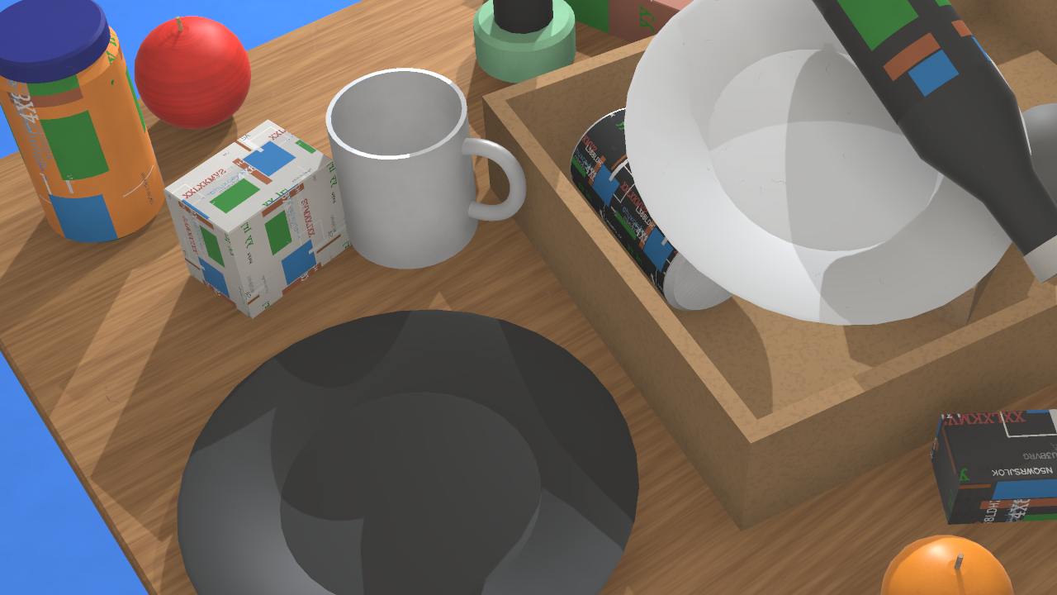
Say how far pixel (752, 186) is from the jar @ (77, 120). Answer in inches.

15.4 in.

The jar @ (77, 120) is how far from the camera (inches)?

32.6 in.

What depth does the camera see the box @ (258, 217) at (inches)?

32.0 in.

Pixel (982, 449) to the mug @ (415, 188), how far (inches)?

13.5 in.

